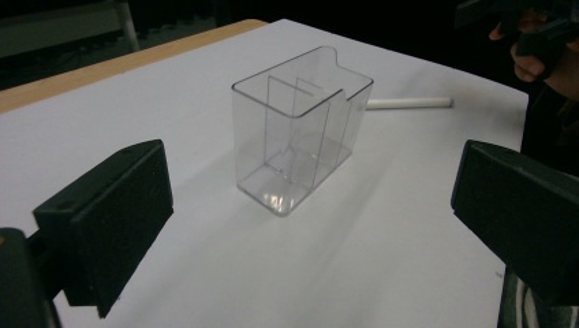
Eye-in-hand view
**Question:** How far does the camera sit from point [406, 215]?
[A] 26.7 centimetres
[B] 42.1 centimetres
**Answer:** A

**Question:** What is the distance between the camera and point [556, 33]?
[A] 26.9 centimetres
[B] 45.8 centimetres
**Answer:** A

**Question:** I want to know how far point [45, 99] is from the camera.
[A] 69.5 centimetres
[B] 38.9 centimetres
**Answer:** B

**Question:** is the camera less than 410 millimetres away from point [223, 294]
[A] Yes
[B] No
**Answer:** A

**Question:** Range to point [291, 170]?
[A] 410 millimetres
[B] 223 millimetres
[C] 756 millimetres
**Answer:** B

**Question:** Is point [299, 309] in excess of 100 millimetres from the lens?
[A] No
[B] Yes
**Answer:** B

